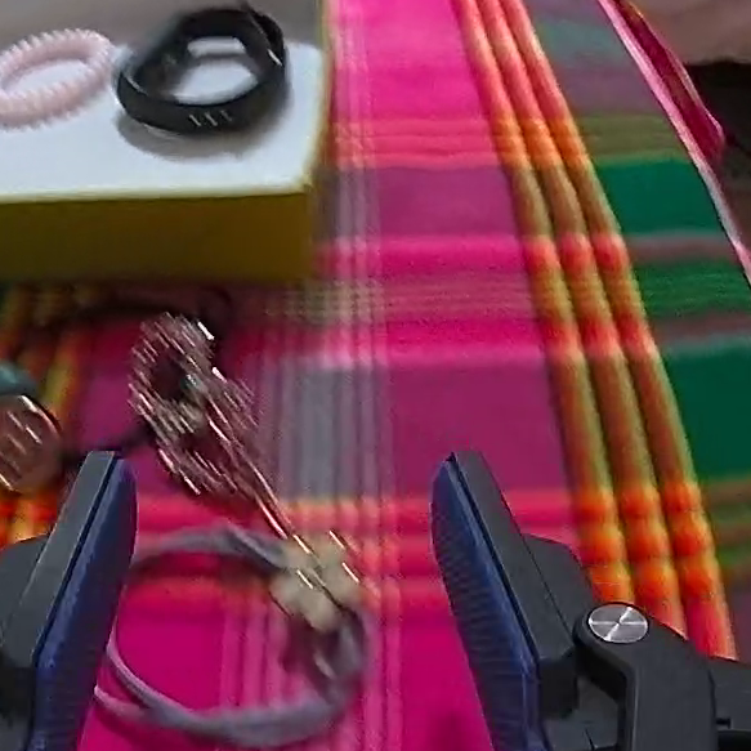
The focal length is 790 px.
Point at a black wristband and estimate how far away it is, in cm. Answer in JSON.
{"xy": [151, 98], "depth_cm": 24.9}
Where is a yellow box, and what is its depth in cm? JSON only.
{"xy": [86, 197], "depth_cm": 18.9}
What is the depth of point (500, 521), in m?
0.096
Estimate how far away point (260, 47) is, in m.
0.268
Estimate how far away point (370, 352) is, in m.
0.192
